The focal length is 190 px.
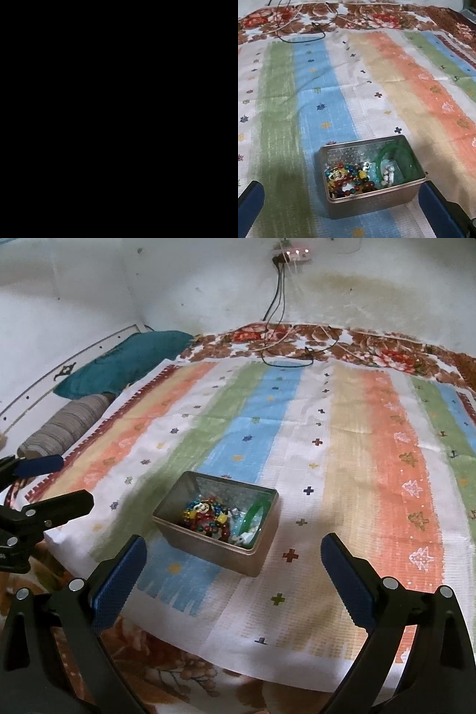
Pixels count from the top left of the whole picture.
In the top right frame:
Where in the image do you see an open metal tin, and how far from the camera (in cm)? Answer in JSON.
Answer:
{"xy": [375, 205], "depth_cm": 25.2}

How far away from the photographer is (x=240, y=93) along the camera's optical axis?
0.456 metres

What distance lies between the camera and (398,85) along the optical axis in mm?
518

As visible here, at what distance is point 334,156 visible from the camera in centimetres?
30.0

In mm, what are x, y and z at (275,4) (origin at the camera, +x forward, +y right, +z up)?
(854, -430, 644)

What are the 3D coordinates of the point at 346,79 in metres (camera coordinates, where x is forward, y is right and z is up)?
(0.518, -0.028, 0.107)

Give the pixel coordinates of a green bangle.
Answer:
(405,158)

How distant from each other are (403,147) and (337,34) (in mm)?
626

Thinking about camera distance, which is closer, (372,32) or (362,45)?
(362,45)

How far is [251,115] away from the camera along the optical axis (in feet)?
1.309

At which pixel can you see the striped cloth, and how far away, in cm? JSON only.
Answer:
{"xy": [282, 111], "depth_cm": 41.9}

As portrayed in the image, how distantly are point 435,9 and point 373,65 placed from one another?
0.863 m

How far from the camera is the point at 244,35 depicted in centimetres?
73.5

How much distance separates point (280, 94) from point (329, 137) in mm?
192

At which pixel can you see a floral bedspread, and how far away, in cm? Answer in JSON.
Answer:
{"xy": [368, 15], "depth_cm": 90.9}

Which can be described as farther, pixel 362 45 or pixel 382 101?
pixel 362 45

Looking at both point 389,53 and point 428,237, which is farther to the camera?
point 389,53

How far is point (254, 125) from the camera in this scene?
37.9cm

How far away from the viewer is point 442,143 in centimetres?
38.1

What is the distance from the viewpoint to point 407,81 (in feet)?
1.767

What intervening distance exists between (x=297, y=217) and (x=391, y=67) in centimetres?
50.5
